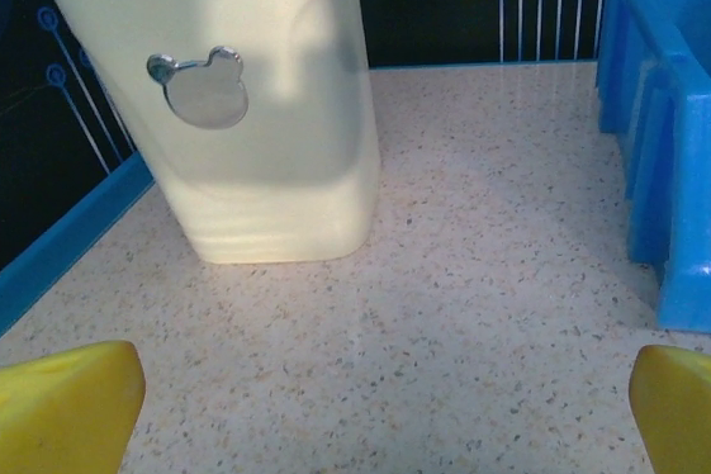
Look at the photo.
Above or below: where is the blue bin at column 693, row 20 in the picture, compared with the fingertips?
In the picture, the blue bin at column 693, row 20 is above the fingertips.
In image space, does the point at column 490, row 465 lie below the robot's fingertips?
Yes.
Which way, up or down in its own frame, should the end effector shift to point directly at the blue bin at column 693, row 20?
Move up.
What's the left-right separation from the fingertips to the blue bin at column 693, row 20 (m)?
Roughly 0.206m right.
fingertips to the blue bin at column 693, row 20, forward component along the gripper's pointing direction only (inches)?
11.0in from the fingertips.
